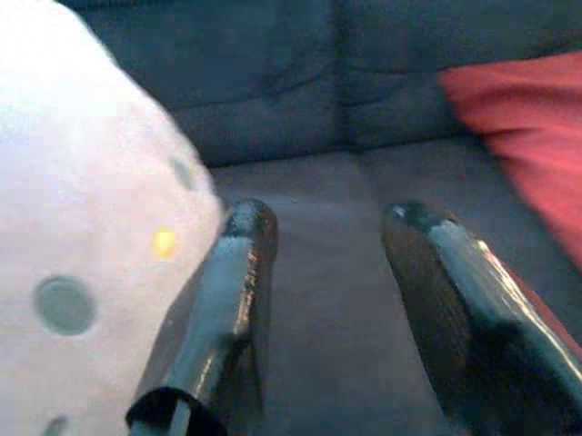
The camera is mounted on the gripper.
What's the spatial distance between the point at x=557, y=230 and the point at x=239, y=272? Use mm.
Around 494 millimeters, point to point.
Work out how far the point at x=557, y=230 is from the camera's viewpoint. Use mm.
Its depth is about 432 millimeters.
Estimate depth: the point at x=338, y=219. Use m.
0.531 meters.
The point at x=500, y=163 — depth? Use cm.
The camera is 54.4 centimeters from the point at x=500, y=163.
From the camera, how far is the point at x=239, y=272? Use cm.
I'd estimate 6.4 centimeters.
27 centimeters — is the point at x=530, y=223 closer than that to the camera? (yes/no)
no
